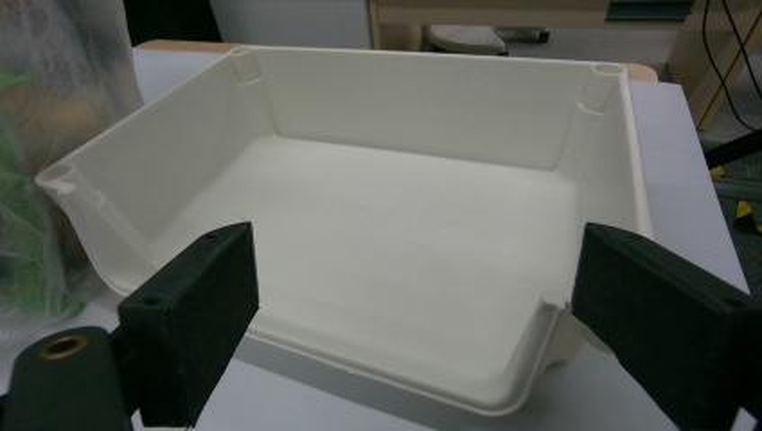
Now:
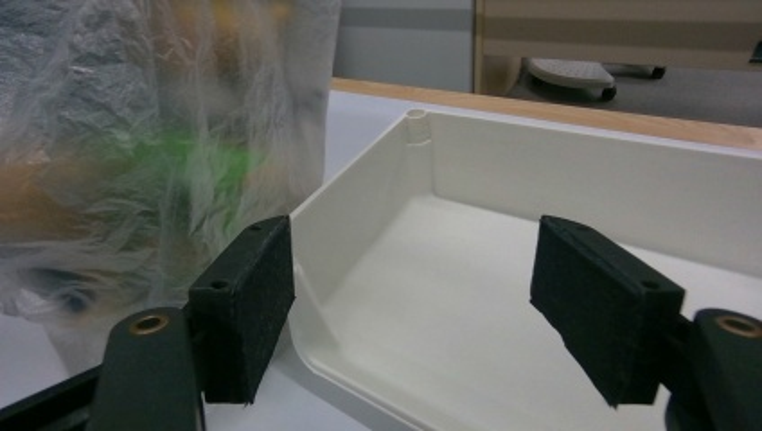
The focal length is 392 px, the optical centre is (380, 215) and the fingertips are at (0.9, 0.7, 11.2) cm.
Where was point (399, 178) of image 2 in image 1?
[235, 118]
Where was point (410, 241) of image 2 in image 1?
[253, 178]
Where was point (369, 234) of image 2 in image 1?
[203, 173]
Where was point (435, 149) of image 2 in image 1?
[269, 87]
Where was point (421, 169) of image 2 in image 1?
[258, 110]
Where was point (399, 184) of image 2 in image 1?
[235, 124]
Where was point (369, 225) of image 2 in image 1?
[201, 164]
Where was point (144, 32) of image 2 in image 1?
out of view
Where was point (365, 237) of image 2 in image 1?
[199, 177]
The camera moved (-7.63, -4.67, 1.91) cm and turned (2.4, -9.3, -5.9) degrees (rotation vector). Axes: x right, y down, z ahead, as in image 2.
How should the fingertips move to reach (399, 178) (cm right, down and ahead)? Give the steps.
In image 1: (235, 118)
Lens distortion: small
Corrected for the turn = (235, 118) rotated by (-2.4, 9.3, 5.9) degrees = (314, 129)
Shift in x = 314 - 399 = -85 px
Pixels from centre = 314 - 380 = -66 px
Depth = (focal length · move right - pixels from centre · move ahead) / shift = (392 · (-7.63) - (-66) · 1.91) / (-85) = (-2990.96 - (-126.06)) / (-85) = -2864.9 / (-85) = 33.7 cm
Right of the camera = (x - centre x) · depth / focal length = (399 - 380) · 33.7 / 392 = 1.6 cm
Down from the camera = (y - centre y) · depth / focal length = (178 - 215) · 33.7 / 392 = -3.2 cm
Offset = (right, down, depth) - fingertips = (1.6, -3.2, 33.7) - (0.9, 0.7, 11.2) = (0.7, -3.9, 22.5) cm
Would the fingertips close on that exact spot? no
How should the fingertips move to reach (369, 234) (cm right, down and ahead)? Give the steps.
In image 1: (203, 173)
Lens distortion: small
Corrected for the turn = (203, 173) rotated by (-2.4, 9.3, 5.9) degrees = (279, 178)
Shift in x = 279 - 369 = -90 px
Pixels from centre = 279 - 380 = -101 px
Depth = (focal length · move right - pixels from centre · move ahead) / shift = (392 · (-7.63) - (-101) · 1.91) / (-90) = (-2990.96 - (-192.91)) / (-90) = -2798.05 / (-90) = 31.1 cm
Right of the camera = (x - centre x) · depth / focal length = (369 - 380) · 31.1 / 392 = -0.9 cm
Down from the camera = (y - centre y) · depth / focal length = (234 - 215) · 31.1 / 392 = 1.5 cm
Offset = (right, down, depth) - fingertips = (-0.9, 1.5, 31.1) - (0.9, 0.7, 11.2) = (-1.8, 0.8, 19.9) cm
Would the fingertips close on that exact spot? no
